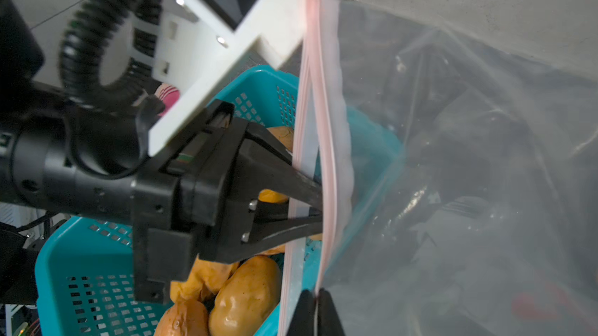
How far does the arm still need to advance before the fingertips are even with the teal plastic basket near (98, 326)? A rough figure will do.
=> 3 inches.
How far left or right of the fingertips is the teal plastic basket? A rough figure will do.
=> Left: 9 inches.
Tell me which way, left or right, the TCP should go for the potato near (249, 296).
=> Left.
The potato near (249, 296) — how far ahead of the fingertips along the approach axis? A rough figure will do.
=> 4 inches.
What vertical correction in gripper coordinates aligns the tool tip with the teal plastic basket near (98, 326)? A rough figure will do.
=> Down: 6 inches.
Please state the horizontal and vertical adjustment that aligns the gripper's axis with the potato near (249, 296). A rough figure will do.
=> Left: 3 inches / down: 5 inches.
